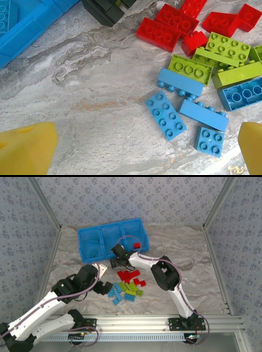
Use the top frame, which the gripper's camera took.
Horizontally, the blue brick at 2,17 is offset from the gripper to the left.
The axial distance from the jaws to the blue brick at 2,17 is 24.7 centimeters.
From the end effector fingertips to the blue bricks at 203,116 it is 17.1 centimeters.
